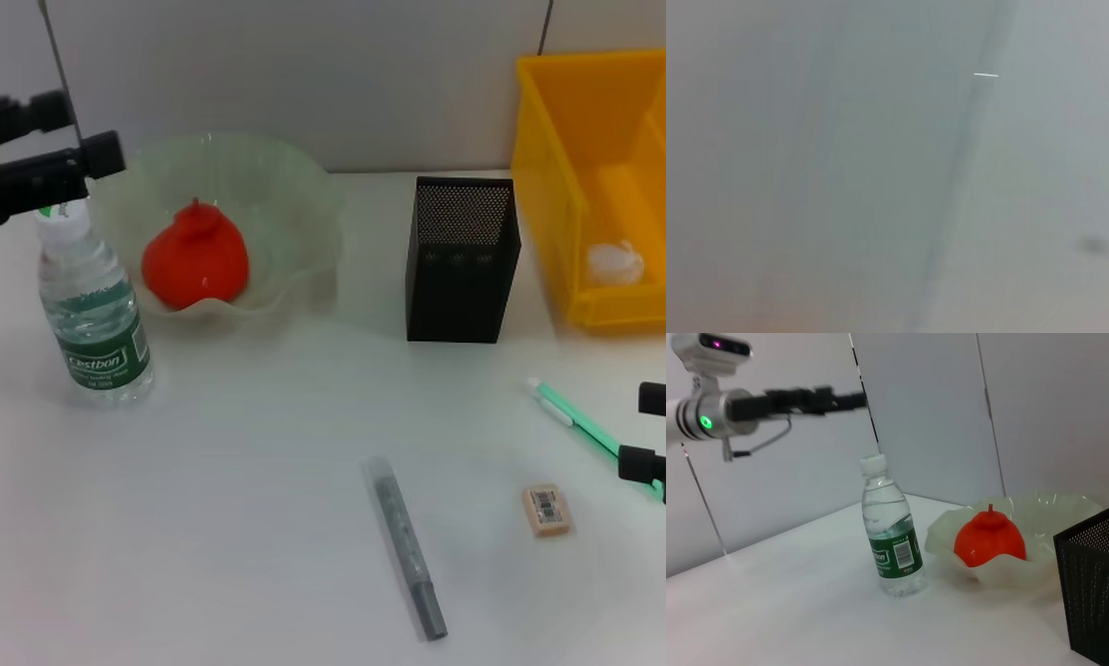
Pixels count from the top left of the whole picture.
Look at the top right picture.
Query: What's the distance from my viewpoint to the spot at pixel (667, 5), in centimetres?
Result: ~40.4 centimetres
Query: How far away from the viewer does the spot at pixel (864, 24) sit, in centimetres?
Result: ~60.4 centimetres
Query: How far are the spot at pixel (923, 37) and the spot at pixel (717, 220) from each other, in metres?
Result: ~0.334 metres
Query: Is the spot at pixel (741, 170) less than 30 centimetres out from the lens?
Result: nope
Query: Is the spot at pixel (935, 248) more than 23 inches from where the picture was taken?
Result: yep
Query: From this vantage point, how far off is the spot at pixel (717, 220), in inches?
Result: ~19.2 inches
